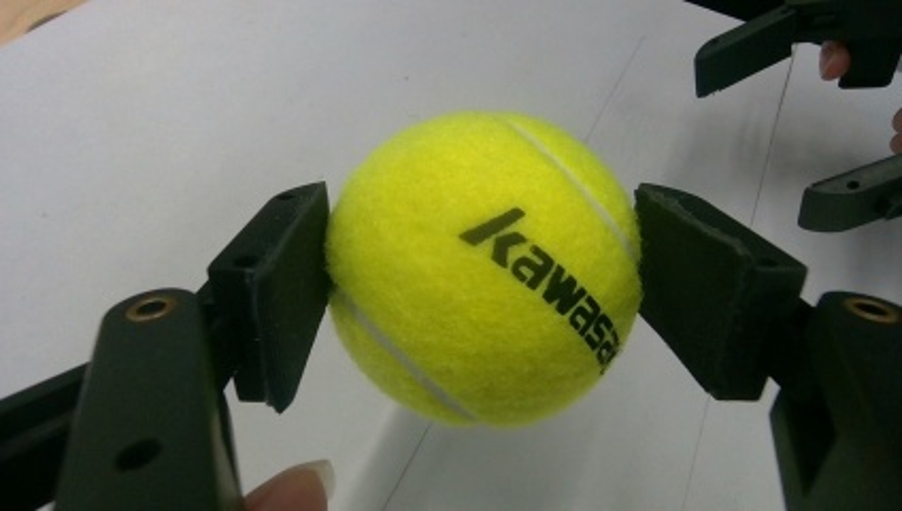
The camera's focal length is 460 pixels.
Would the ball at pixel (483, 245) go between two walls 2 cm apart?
No.
